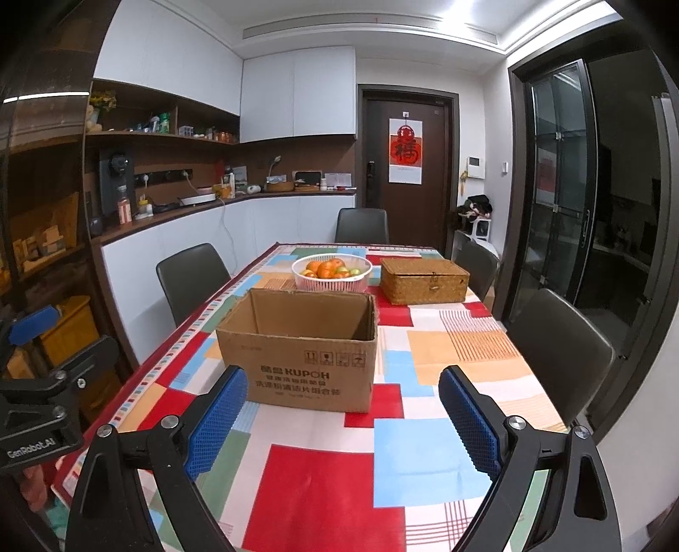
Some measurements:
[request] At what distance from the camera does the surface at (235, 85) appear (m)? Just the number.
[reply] 1.57
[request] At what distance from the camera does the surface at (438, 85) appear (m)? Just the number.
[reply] 1.81
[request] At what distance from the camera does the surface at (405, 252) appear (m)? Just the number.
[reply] 1.28
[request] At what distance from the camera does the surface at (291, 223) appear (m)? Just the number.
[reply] 2.20
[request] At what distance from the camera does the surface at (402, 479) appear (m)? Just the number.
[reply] 0.28
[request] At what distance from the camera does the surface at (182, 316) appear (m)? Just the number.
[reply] 0.89
